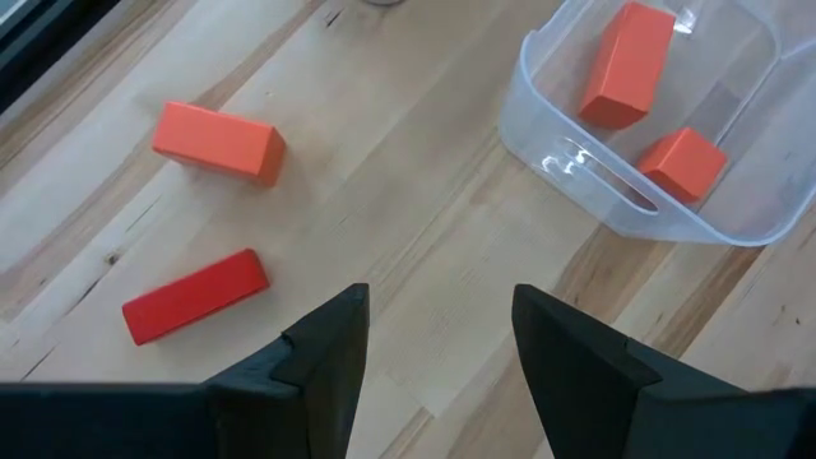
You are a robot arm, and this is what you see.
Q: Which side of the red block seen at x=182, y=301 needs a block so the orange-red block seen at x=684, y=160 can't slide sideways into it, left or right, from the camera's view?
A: right
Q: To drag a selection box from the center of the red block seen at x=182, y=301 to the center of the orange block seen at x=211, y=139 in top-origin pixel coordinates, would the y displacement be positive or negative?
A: negative
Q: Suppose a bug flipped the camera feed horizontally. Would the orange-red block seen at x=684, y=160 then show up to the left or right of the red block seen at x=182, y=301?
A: left
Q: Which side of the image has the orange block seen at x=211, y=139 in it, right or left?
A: left
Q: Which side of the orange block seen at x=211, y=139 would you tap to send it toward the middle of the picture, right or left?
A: left
